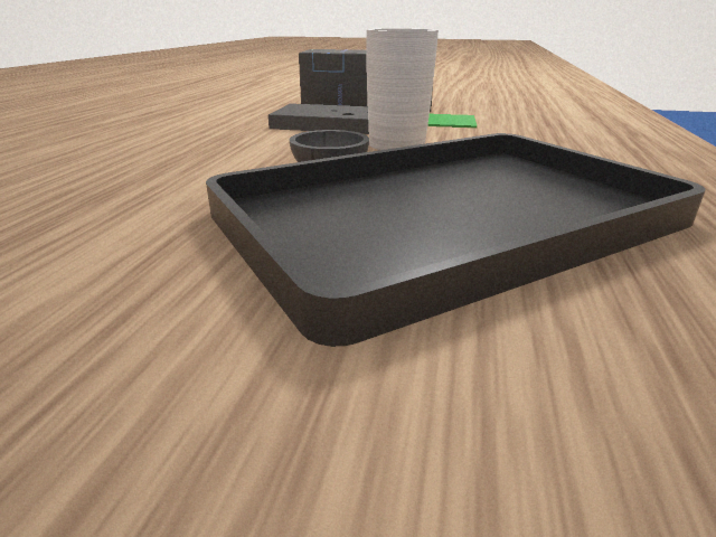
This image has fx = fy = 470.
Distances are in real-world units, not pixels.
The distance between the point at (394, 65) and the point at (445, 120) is 13.3 cm.
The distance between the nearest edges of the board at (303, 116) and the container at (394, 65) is 0.8 cm.
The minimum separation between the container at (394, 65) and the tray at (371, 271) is 4.2 cm.
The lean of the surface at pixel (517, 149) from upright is 1 degree.
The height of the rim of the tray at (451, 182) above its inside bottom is 1.3 cm.
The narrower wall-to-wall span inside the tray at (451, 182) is 12.6 cm.
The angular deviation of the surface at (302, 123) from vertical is 0 degrees.
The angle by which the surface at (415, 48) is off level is 89 degrees.
